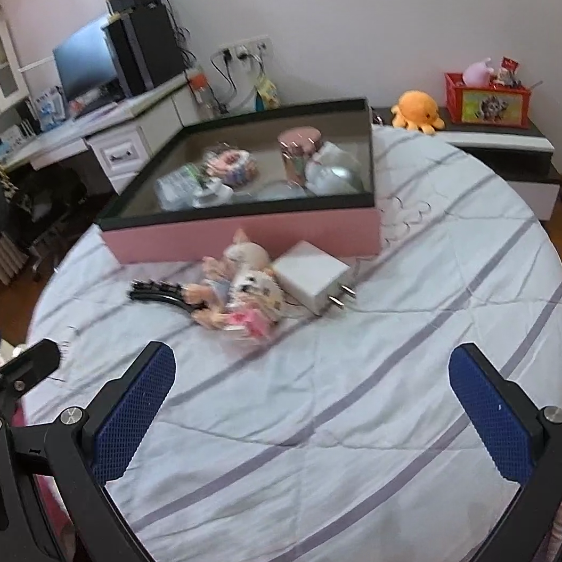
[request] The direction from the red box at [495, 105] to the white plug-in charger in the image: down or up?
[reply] Down
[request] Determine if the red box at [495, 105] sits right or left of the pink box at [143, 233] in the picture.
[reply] Right
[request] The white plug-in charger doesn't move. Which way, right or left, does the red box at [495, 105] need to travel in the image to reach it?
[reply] Left
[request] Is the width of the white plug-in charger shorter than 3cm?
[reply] No
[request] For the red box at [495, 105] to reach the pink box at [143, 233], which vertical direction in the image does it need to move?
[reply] Down
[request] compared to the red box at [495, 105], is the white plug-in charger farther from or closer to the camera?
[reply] Closer
